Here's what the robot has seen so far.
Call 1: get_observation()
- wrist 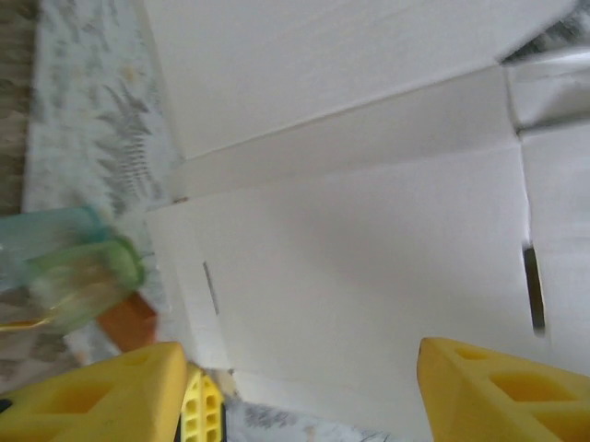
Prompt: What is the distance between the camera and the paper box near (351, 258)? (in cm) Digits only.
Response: 19.9

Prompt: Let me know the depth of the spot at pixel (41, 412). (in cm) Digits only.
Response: 6.3

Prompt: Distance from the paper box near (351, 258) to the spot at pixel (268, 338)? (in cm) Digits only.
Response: 8.5

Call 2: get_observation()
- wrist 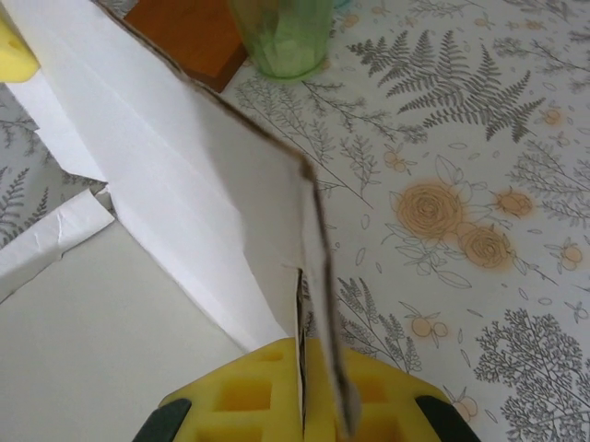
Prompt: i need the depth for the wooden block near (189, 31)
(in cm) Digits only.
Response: 30.7

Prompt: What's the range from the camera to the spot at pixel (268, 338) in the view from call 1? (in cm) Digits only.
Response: 23.8

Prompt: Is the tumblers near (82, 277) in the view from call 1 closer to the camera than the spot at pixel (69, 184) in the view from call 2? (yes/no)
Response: No.

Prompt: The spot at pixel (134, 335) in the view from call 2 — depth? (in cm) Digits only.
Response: 22.5

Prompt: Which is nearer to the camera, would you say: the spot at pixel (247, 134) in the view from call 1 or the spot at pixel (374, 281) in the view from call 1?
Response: spot at pixel (374, 281) in the view from call 1

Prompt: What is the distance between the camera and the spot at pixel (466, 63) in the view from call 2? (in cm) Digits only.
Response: 29.0

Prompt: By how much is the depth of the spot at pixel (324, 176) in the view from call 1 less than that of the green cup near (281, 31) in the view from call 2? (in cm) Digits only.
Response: 3.8

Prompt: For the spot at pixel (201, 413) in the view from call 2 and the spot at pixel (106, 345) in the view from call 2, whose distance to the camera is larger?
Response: spot at pixel (106, 345) in the view from call 2

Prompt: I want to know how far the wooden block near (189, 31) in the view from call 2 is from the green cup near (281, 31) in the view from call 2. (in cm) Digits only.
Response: 11.0

